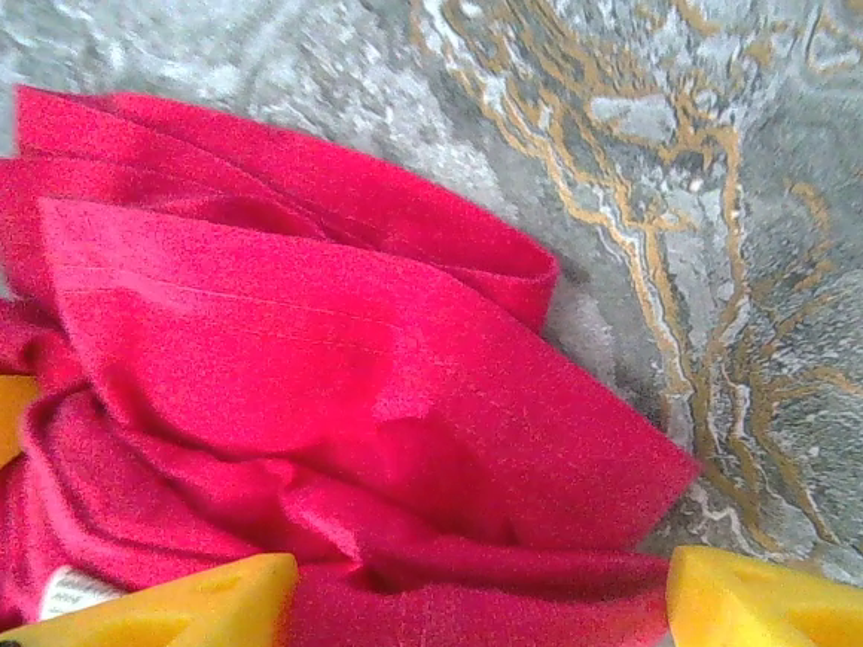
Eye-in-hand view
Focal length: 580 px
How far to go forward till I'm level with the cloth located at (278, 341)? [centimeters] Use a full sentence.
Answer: Counting only the direction the gripper points, the cloth located at (278, 341) is ahead of the jaw tips by 3.9 cm.
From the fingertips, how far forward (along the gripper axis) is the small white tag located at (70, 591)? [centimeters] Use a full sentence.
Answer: The fingertips would come level with the small white tag located at (70, 591) after a forward move of 1.8 cm.
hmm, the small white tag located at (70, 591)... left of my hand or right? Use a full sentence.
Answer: The lateral correction needed for the small white tag located at (70, 591) is to the left.
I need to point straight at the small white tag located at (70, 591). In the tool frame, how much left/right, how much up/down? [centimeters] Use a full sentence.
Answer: To center the small white tag located at (70, 591) on the tool axis, the gripper moves 8.5 cm left and 2.2 cm down.
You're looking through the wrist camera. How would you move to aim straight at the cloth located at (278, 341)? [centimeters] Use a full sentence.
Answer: The in-plane displacement between the gripper axis and the cloth located at (278, 341) amounts to 4.1 cm left and 2.5 cm up.
